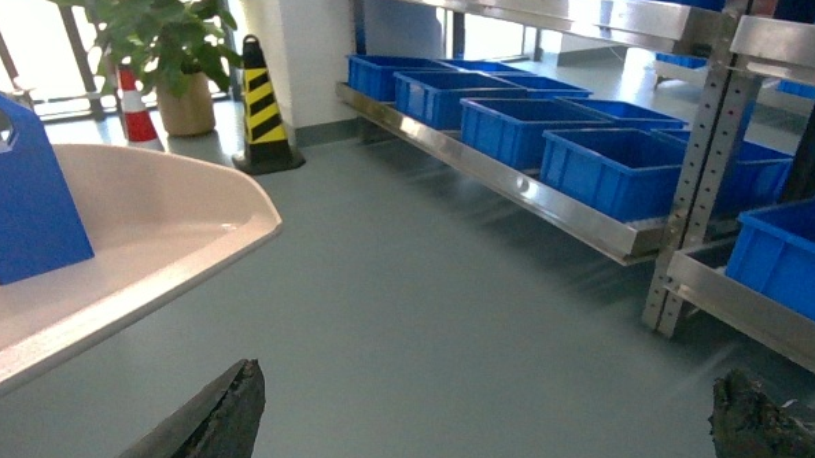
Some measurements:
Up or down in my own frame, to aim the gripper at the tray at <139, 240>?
Down.
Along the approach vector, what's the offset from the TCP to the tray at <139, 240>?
7.7 inches.
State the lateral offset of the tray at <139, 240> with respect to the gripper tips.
Left by 7.1 inches.
